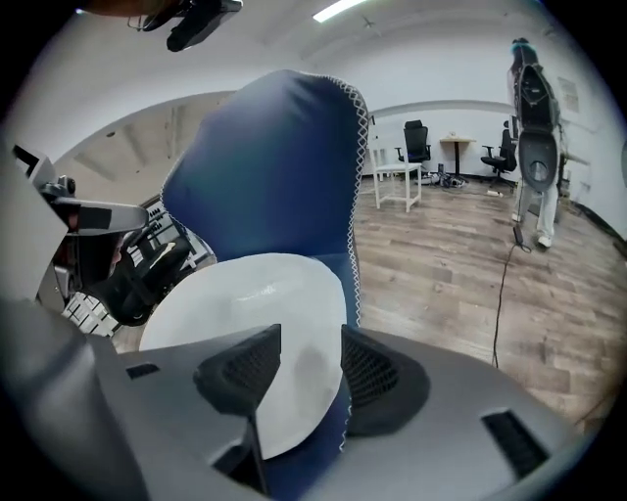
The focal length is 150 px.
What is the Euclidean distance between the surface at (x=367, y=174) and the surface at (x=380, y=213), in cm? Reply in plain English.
The surface at (x=380, y=213) lies at a distance from the surface at (x=367, y=174) of about 227.4 centimeters.

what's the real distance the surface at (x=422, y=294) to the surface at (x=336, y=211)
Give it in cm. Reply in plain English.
The direct distance between the surface at (x=422, y=294) and the surface at (x=336, y=211) works out to 61.4 centimeters.

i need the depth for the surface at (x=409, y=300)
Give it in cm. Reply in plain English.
From the viewpoint of this photo, the surface at (x=409, y=300) is 55.7 centimeters away.

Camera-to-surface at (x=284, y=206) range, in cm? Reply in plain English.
Along the camera's viewing axis, the surface at (x=284, y=206) is 23.3 centimeters out.

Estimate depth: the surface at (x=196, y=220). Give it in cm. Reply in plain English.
The distance between the lens and the surface at (x=196, y=220) is 30.0 centimeters.

